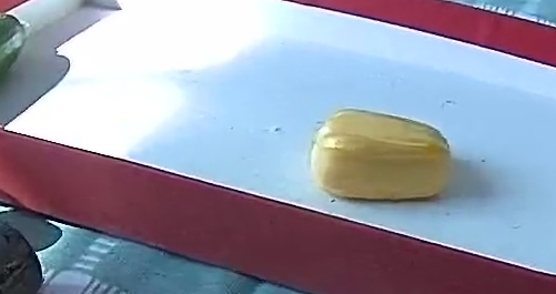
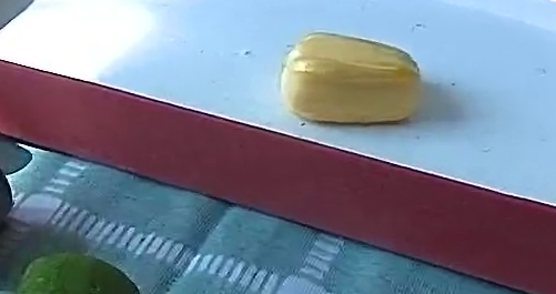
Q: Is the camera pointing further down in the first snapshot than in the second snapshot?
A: no
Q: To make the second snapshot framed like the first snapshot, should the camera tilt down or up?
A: up
